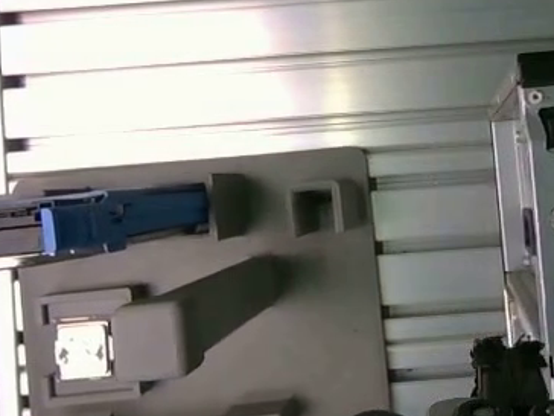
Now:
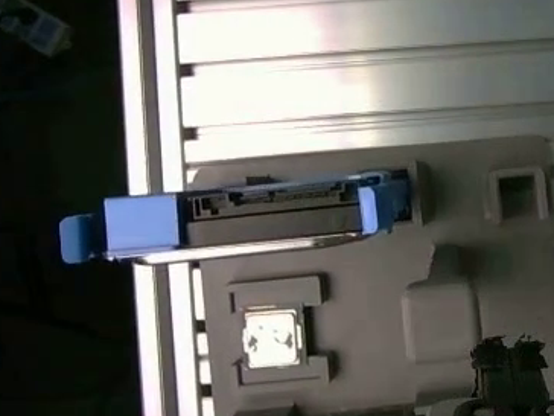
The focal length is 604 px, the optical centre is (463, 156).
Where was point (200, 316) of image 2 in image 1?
[19, 327]
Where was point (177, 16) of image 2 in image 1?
[0, 27]
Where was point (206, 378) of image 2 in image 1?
[25, 389]
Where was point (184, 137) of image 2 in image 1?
[8, 149]
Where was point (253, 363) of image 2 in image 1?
[64, 375]
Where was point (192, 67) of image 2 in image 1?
[20, 79]
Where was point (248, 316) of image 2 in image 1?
[60, 328]
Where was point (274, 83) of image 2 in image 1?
[97, 95]
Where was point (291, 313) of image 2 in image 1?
[102, 324]
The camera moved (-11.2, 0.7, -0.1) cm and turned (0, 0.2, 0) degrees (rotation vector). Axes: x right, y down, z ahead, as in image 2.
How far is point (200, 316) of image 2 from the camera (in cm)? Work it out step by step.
Match in image 1: (19, 327)
Lens distortion: too large to triangulate
Depth ≈ 36.7 cm
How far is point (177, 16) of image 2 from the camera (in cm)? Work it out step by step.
Match in image 1: (0, 27)
Lens distortion: too large to triangulate
Depth ≈ 37.2 cm
